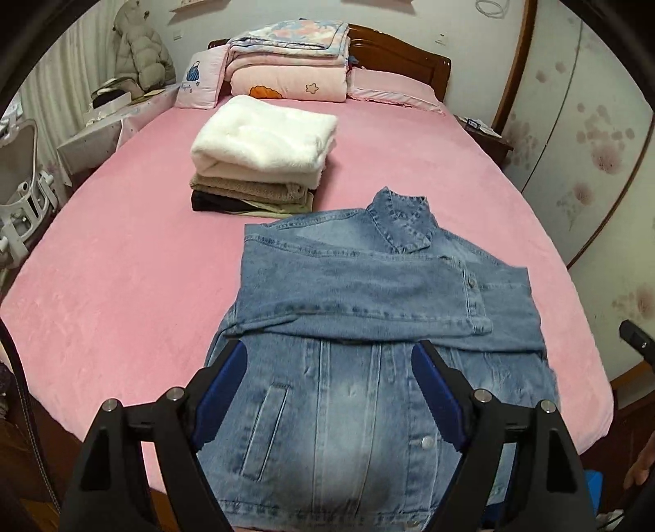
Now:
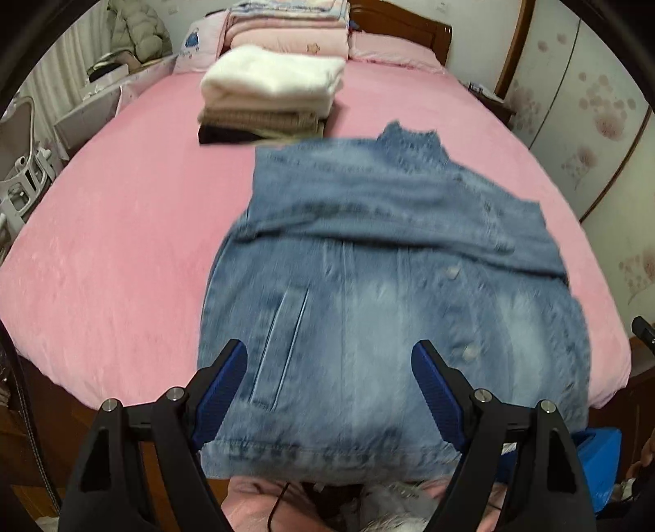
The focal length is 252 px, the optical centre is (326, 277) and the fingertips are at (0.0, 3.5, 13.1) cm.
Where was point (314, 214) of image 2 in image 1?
[295, 315]
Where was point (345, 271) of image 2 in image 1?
[321, 370]
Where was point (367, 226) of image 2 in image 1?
[344, 326]
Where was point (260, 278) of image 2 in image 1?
[247, 375]
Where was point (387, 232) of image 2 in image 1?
[363, 331]
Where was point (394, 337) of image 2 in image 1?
[360, 429]
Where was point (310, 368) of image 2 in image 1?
[287, 453]
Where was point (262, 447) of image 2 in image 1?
[250, 507]
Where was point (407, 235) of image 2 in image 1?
[382, 334]
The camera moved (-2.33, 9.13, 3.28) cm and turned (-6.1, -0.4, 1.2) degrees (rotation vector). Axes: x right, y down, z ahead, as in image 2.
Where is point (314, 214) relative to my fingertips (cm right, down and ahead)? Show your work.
In image 1: (295, 315)
Lens distortion: small
With the camera's turn undone = (295, 315) rotated by (6.1, 0.4, -1.2) degrees = (298, 288)
Parallax in y = 288 - 214 = 74 px
Pixels from centre = 288 - 277 = 11 px
Depth = (focal length × move down - pixels from centre × move ahead) / parallax = (252 × 9.13 - 11 × 3.28) / 74 = (2300.76 - 36.08) / 74 = 2264.68 / 74 = 30.6 cm
Right of the camera ≈ -1.5 cm
Down from the camera ≈ -7.8 cm
From the fingertips = (right, down, depth) - fingertips = (-1.5, -7.8, 30.6) - (0.0, 3.5, 13.1) = (-1.5, -11.3, 17.5) cm
If I closed now, would that point be between the fingertips? no
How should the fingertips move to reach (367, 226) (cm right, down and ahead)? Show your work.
In image 1: (344, 326)
Lens distortion: small
With the camera's turn undone = (344, 326) rotated by (6.1, 0.4, -1.2) degrees = (346, 298)
Parallax in y = 298 - 226 = 72 px
Pixels from centre = 298 - 277 = 21 px
Depth = (focal length × move down - pixels from centre × move ahead) / parallax = (252 × 9.13 - 21 × 3.28) / 72 = (2300.76 - 68.88) / 72 = 2231.88 / 72 = 31.0 cm
Right of the camera ≈ 5.2 cm
Down from the camera ≈ -6.5 cm
From the fingertips = (right, down, depth) - fingertips = (5.2, -6.5, 31.0) - (0.0, 3.5, 13.1) = (5.2, -10.0, 17.9) cm
If I closed now, would that point be between the fingertips? no
